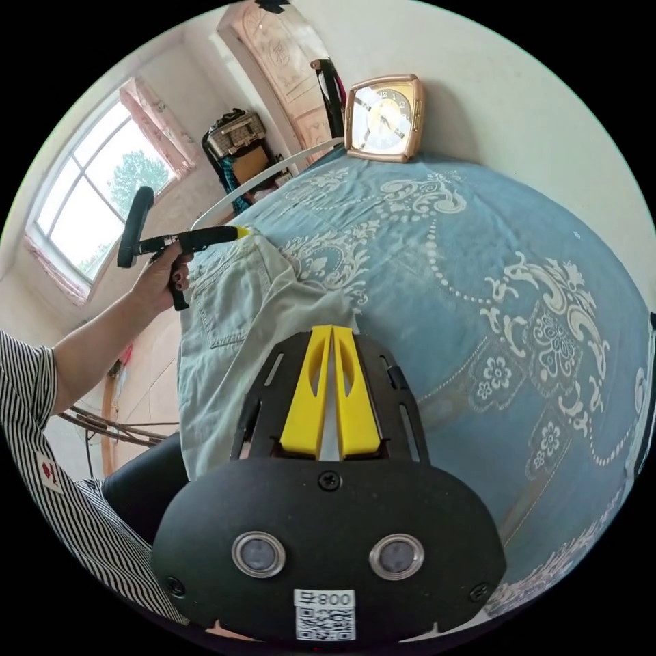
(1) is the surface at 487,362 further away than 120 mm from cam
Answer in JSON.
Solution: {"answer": true}
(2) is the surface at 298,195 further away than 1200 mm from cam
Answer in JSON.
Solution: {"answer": false}
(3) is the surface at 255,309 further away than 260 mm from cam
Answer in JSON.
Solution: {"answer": true}
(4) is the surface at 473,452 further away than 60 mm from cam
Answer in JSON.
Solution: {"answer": true}
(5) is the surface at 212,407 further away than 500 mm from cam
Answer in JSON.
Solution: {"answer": false}
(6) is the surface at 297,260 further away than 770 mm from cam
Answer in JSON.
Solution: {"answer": false}
